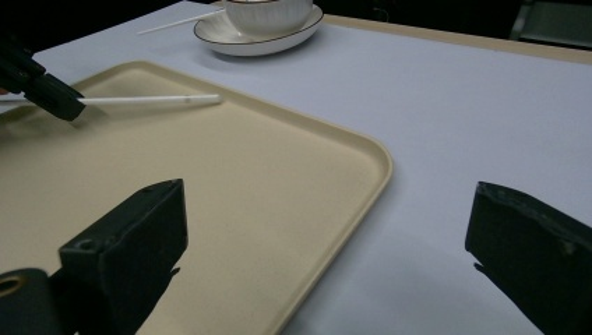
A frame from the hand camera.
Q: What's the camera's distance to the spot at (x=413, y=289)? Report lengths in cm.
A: The distance from the camera to the spot at (x=413, y=289) is 16.7cm.
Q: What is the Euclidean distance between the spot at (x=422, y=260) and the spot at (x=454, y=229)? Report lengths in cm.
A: The 3D distance between the spot at (x=422, y=260) and the spot at (x=454, y=229) comes to 3.2cm.
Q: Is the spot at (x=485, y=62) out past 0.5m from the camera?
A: no
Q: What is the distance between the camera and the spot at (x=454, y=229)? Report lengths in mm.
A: The spot at (x=454, y=229) has a depth from the camera of 190mm.
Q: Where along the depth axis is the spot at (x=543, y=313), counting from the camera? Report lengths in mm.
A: In camera coordinates, the spot at (x=543, y=313) has a depth of 68mm.
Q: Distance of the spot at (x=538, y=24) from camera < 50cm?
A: no
